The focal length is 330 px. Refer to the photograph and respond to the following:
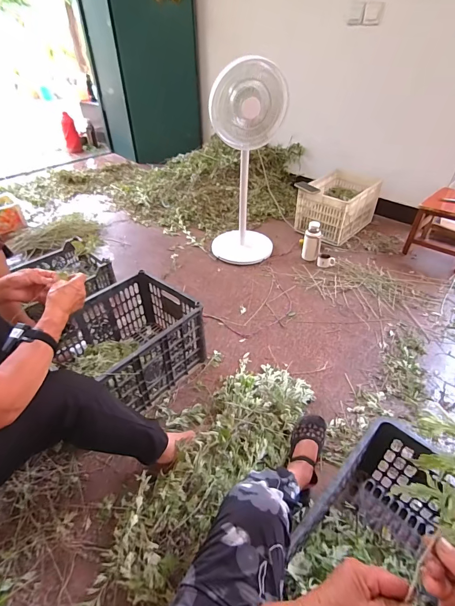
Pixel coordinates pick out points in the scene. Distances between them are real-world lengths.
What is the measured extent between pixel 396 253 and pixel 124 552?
203.7 centimetres

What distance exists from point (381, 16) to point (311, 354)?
82.70 inches

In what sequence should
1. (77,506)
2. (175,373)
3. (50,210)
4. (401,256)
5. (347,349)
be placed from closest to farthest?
(77,506) → (175,373) → (347,349) → (401,256) → (50,210)

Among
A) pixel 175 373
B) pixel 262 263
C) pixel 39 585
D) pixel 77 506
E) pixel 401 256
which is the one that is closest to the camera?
pixel 39 585

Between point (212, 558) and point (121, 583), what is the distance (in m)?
0.442

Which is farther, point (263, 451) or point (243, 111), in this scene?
point (243, 111)

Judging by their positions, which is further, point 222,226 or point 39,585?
point 222,226

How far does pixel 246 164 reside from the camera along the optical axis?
5.462 feet

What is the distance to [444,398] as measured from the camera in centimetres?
117.2

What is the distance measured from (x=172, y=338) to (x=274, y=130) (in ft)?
3.734

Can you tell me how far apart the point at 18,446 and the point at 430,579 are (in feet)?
2.140

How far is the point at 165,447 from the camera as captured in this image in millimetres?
897

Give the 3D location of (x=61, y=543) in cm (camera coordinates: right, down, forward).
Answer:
(-41.7, 60.8, 82.7)

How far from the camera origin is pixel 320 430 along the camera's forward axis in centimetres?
91.7

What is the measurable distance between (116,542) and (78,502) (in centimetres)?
18.1

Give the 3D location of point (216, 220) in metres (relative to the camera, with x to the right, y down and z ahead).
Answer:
(-0.075, -0.550, 2.195)

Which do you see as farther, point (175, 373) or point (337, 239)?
point (337, 239)

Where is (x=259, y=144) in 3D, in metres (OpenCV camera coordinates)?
(0.158, -0.785, 1.621)

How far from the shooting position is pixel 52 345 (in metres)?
0.691

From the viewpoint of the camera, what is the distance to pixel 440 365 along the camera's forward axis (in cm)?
131.9

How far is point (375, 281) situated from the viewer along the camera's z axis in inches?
68.19

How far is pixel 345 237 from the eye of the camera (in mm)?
2092

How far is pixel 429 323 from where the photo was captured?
4.880ft
